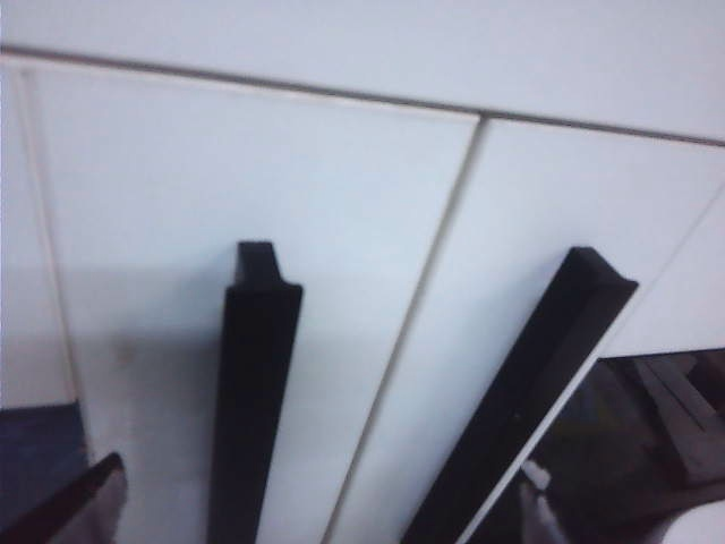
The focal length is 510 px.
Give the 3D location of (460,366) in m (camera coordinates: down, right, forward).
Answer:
(0.023, 0.022, 0.127)

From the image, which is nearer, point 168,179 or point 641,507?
point 168,179

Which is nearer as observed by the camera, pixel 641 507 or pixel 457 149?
pixel 457 149

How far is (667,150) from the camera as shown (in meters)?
0.103

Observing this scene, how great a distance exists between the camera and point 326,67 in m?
0.074

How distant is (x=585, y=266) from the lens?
0.360 feet

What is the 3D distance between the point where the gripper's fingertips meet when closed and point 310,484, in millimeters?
54

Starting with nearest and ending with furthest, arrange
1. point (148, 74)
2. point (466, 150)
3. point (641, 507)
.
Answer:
1. point (148, 74)
2. point (466, 150)
3. point (641, 507)

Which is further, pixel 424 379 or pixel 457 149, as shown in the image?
pixel 424 379

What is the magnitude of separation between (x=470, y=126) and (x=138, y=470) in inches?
4.12

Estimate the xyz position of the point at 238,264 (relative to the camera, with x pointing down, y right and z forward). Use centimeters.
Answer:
(-0.2, -2.3, 8.8)

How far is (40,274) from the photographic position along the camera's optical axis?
0.269ft

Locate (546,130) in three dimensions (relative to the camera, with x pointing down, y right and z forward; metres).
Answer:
(-0.025, 0.031, 0.091)

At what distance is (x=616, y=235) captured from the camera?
11.4cm

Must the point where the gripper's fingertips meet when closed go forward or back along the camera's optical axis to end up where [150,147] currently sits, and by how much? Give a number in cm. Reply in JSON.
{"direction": "back", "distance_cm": 2.1}

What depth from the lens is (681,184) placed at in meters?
0.110

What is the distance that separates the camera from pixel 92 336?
0.092 meters

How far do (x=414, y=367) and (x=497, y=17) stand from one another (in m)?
0.076

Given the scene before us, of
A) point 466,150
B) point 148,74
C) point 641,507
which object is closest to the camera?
point 148,74

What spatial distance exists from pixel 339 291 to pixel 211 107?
0.139 ft

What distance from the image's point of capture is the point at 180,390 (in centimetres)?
10.6

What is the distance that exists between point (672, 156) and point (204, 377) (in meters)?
0.105

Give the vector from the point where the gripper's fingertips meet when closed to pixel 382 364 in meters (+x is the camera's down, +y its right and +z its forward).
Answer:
(-0.017, 0.012, 0.024)

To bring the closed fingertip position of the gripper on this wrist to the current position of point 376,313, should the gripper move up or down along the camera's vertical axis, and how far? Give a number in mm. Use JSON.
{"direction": "up", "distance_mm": 29}

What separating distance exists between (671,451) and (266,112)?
0.684ft

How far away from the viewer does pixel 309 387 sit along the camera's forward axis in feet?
0.383

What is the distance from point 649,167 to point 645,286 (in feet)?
0.124
